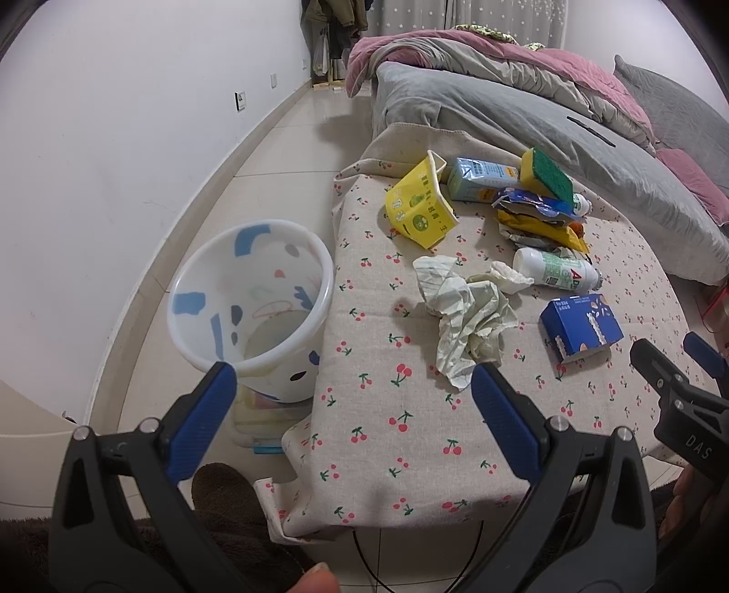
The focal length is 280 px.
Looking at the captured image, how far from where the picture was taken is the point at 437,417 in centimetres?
17.6

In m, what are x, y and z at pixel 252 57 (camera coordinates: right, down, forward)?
(-0.473, -1.078, 0.917)

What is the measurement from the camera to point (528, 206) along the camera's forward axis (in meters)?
0.243

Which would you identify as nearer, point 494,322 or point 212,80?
point 494,322

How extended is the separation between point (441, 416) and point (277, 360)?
0.437 ft

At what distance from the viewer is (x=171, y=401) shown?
46.2 centimetres

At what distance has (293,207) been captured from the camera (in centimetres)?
84.0

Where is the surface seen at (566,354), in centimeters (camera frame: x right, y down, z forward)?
(18.2, 5.7, 18.4)

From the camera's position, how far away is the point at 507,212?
0.904 ft

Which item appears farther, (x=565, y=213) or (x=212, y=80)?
(x=212, y=80)

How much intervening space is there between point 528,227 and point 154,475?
1.138 ft

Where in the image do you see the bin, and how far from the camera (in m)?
(250, 310), 0.405 m

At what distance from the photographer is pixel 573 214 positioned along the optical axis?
9.45 inches

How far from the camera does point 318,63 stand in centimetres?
195.9

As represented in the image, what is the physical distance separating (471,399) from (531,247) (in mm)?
189

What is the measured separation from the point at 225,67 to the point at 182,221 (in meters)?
0.649

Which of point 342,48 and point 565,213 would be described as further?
point 342,48

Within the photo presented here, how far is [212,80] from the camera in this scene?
696 mm
